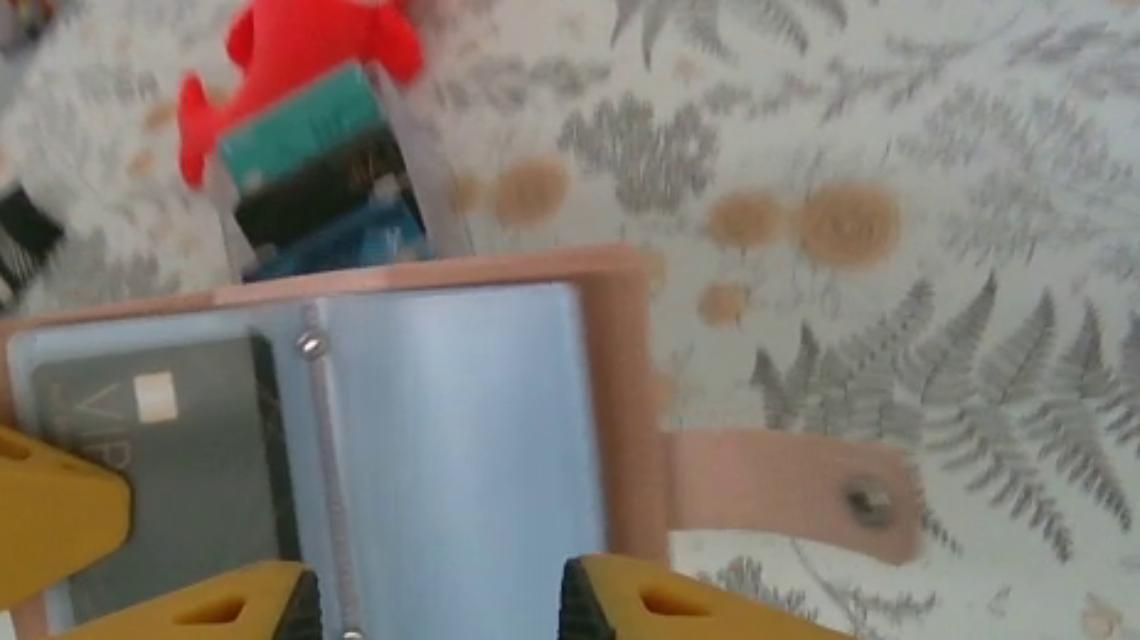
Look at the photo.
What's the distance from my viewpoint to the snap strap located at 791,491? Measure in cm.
The depth is 19.0 cm.
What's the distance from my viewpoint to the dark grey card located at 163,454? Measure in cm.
The depth is 22.0 cm.
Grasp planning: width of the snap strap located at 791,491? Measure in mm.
That'd be about 20 mm.
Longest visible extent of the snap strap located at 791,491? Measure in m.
0.047 m, roughly.
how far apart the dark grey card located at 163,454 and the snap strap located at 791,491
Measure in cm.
About 13.5 cm.
